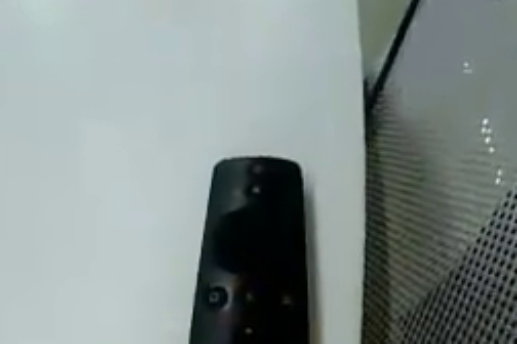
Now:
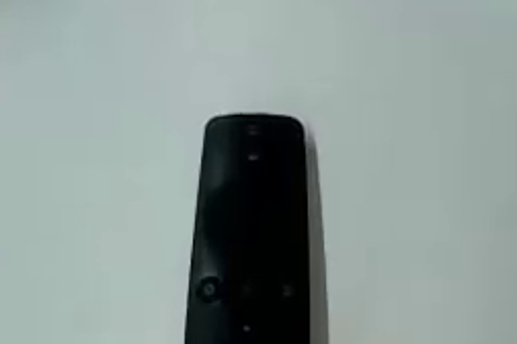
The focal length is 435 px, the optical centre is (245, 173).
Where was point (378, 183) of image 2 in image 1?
out of view
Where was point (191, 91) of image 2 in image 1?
out of view
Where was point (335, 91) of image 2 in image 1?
out of view
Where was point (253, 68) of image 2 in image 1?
out of view
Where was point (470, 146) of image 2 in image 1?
out of view
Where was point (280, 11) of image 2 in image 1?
out of view
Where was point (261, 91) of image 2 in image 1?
out of view
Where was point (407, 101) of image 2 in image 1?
out of view
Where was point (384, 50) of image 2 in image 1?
out of view
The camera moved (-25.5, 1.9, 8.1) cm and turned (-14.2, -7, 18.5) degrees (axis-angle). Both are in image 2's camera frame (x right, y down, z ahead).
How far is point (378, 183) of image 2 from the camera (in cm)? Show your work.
In image 1: out of view, so can't triangulate
Depth ≈ 15.3 cm
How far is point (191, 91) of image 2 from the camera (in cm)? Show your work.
In image 1: out of view, so can't triangulate
Depth ≈ 20.2 cm
